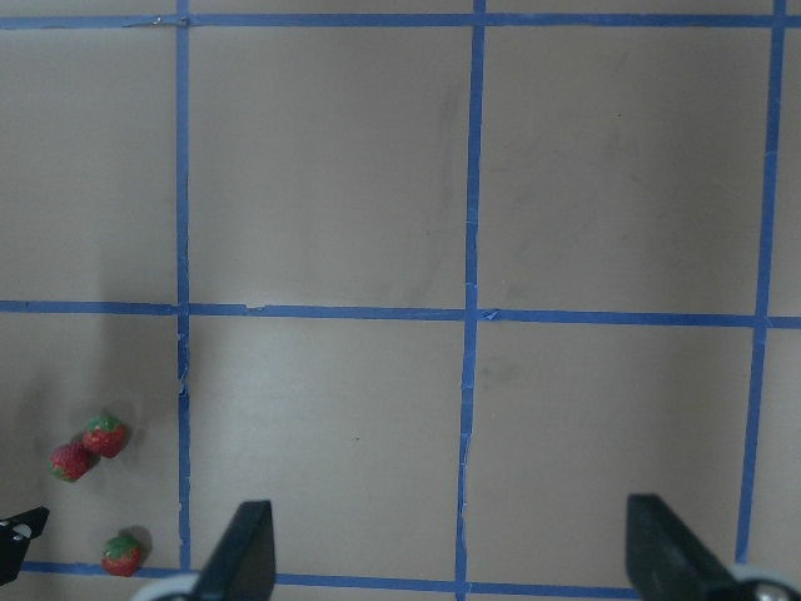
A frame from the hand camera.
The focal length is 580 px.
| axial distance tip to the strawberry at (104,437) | 30.6 cm |
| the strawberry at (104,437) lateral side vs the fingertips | left |
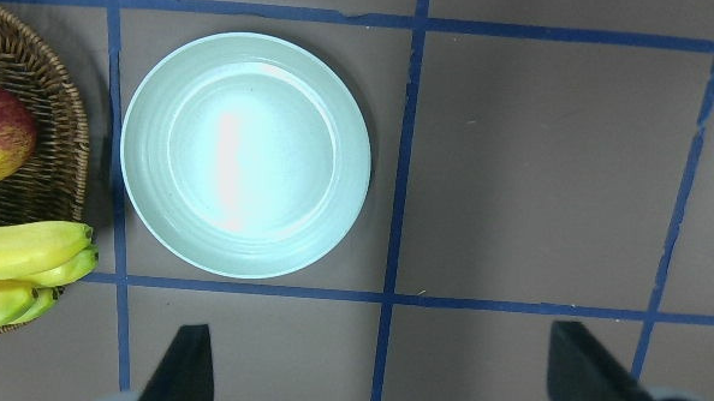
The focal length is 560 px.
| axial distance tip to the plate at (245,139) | 30.6 cm |
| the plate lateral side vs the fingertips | left |
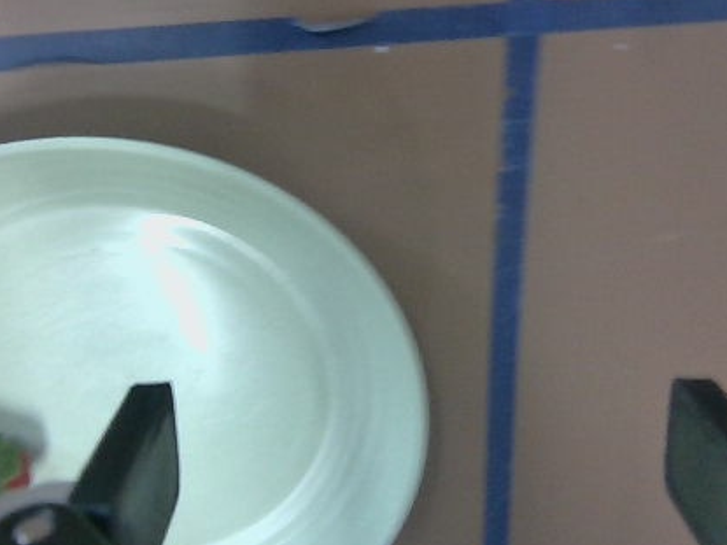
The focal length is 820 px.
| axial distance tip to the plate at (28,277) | 8.5 cm |
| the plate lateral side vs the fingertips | left |
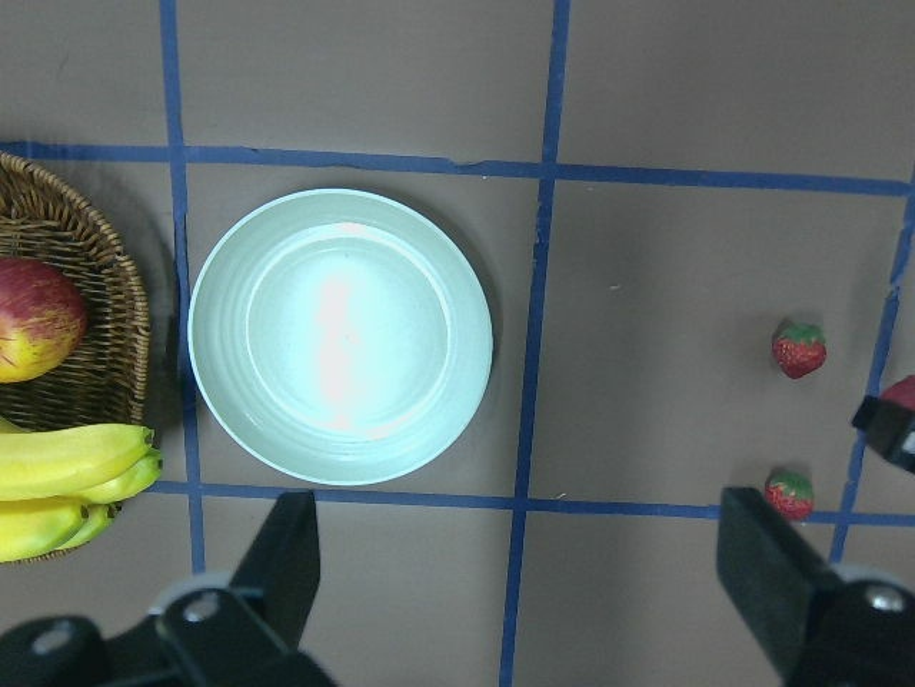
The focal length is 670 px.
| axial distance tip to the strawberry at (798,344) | 27.8 cm |
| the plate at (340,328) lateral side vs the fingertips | left |
